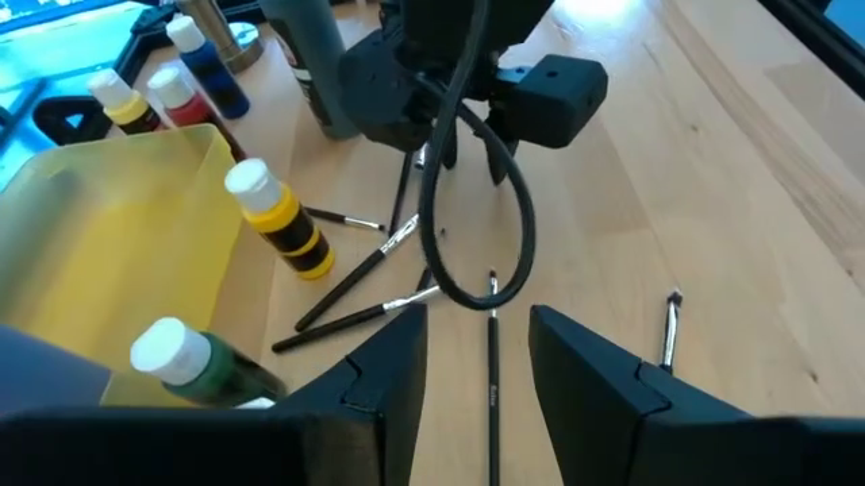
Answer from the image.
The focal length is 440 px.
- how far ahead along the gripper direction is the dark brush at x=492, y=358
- 13.2 centimetres
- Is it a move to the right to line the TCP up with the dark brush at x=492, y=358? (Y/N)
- Y
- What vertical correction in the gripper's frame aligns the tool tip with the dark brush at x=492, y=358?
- 10.0 centimetres down
